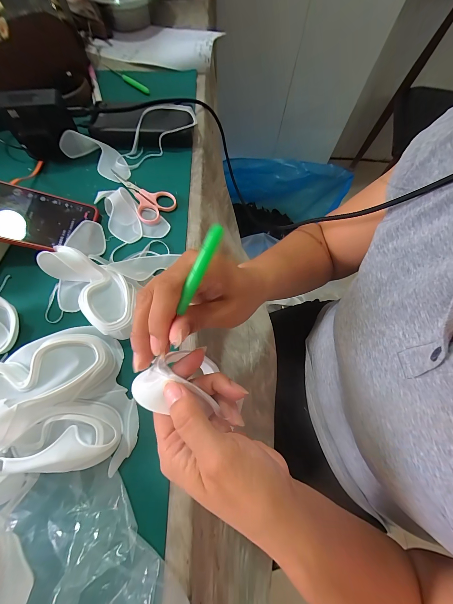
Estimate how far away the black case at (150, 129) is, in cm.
36.6
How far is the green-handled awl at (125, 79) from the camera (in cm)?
42.7
